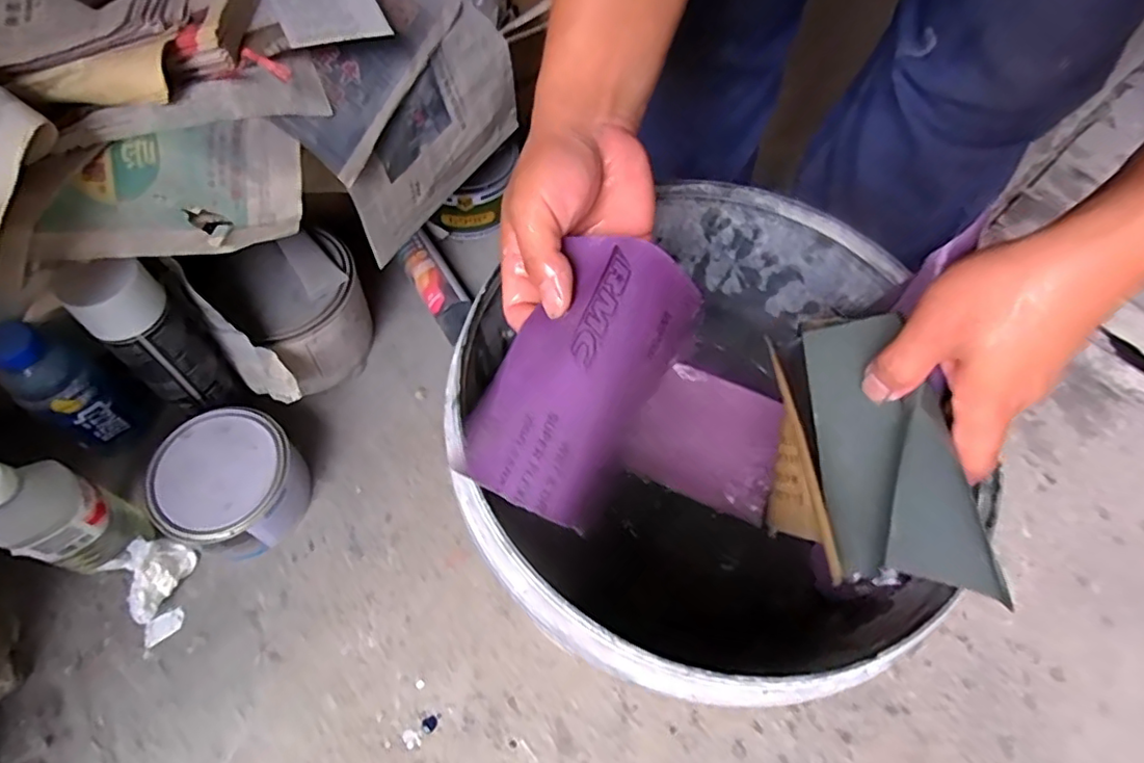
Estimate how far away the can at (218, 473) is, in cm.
62.5
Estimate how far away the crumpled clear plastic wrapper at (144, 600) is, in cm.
58.5
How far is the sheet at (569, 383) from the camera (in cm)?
29.9
